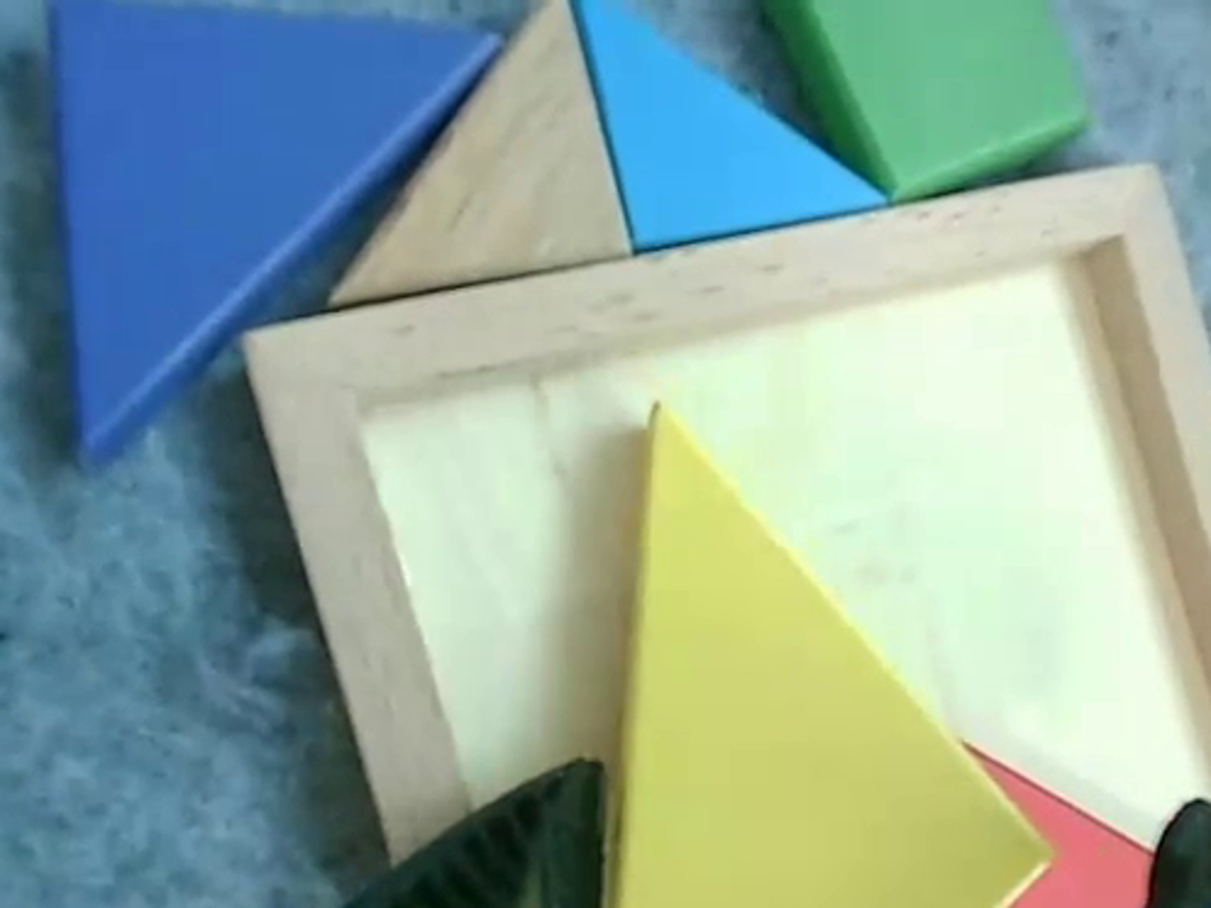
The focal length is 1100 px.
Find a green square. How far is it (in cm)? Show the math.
Pixel: (936, 96)
Edge pixels: (809, 100), (1082, 100)
Apparent size = 1082 - 809 = 273 px
Physical size ≈ 3.7 cm
Distance = focal length * physical size / apparent size = 1100 * 3.7 / 273 = 14.9 cm
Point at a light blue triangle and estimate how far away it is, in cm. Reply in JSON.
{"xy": [709, 169], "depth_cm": 12.8}
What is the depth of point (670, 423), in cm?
12.3
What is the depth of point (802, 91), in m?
0.141
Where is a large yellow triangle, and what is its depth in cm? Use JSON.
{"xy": [816, 848], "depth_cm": 11.1}
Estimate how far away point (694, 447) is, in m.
0.123
